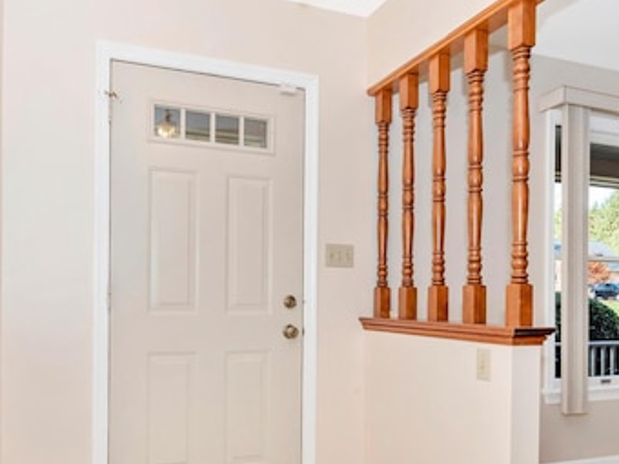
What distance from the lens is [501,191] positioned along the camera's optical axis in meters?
3.48

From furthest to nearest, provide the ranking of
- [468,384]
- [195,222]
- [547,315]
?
1. [547,315]
2. [195,222]
3. [468,384]

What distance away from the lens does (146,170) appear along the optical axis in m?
2.52

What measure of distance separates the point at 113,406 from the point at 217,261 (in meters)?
0.85

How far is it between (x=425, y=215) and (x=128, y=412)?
192 centimetres

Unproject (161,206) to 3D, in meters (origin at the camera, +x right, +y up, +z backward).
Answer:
(-0.72, 0.12, -2.53)

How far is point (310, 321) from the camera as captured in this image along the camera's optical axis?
2790mm

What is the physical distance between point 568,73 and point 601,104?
11.1 inches

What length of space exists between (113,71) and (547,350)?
9.85ft

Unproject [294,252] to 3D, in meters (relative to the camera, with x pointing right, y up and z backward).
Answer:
(-0.10, -0.12, -2.81)

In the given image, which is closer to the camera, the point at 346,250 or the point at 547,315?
the point at 346,250

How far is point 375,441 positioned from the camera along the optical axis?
9.04ft

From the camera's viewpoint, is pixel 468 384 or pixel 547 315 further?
pixel 547 315

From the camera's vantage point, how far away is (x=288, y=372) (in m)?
2.73

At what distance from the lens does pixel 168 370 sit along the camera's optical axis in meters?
2.46

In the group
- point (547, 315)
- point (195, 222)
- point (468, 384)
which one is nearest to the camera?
point (468, 384)

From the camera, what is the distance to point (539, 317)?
3.56 metres

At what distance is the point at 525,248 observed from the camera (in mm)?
2129

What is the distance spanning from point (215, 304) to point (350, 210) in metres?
0.90

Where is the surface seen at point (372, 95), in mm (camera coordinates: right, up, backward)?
(317, 728, -3111)

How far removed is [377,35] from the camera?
306 cm

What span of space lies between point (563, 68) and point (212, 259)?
261 centimetres

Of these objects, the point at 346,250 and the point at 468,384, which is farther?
the point at 346,250
